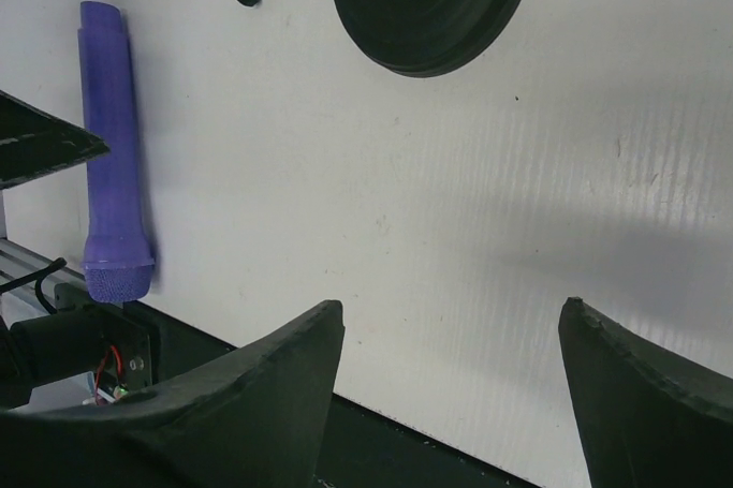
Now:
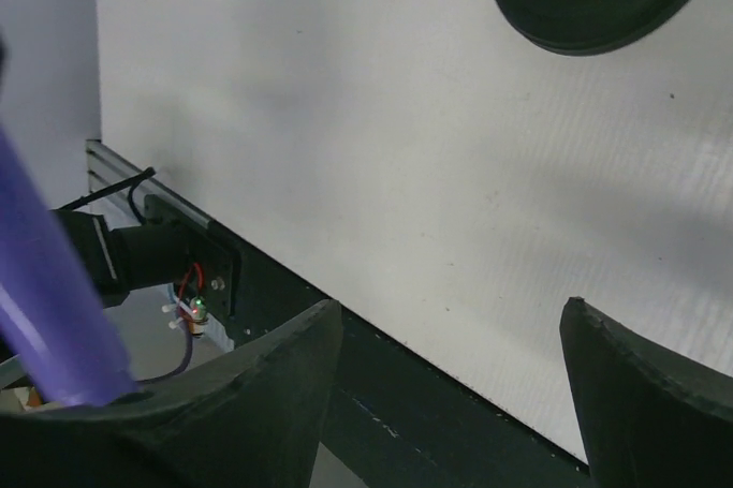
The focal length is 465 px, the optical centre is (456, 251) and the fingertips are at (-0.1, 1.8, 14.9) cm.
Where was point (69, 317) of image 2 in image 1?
out of view
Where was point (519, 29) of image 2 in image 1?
[374, 58]
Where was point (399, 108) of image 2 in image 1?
[285, 152]
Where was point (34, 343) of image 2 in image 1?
out of view
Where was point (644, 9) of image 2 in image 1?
[478, 21]
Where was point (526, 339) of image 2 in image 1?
[456, 363]
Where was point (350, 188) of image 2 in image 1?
[253, 239]
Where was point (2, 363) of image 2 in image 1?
out of view
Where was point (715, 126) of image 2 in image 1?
[559, 121]
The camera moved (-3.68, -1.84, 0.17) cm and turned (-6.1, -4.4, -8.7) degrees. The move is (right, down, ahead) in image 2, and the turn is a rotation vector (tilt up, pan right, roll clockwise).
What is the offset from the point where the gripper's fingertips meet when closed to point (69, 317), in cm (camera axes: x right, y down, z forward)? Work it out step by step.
Same point in image 1: out of view, so can't triangulate
Estimated depth ≈ 18.3 cm
Right of the camera ≈ -15.4 cm
Down from the camera ≈ 2.6 cm
From the fingertips = (right, down, depth) − fingertips = (-15.4, 2.6, 18.3) − (-0.1, 1.8, 14.9) = (-15.3, 0.8, 3.4) cm
Between the fingers? no
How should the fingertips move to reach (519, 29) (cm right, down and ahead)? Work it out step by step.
Same point in image 1: (374, 58)
Lens distortion: small
Corrected for the turn = (374, 58) rotated by (6.1, 4.4, 8.7) degrees = (442, -9)
Disparity in x = 442 − 519 = -77 px
Pixels from centre = 442 − 456 = -14 px
Depth = (focal length × move right − pixels from centre × move ahead) / disparity = (465 × (-3.68) − (-14) × 0.17) / (-77) = (-1711.2 − (-2.38)) / (-77) = -1708.82 / (-77) = 22.2 cm
Right of the camera = (x − centre x) × depth / focal length = (519 − 456) × 22.2 / 465 = 3.0 cm
Down from the camera = (y − centre y) × depth / focal length = (29 − 251) × 22.2 / 465 = -10.6 cm
From the fingertips = (right, down, depth) − fingertips = (3.0, -10.6, 22.2) − (-0.1, 1.8, 14.9) = (3.1, -12.4, 7.3) cm
Between the fingers? no
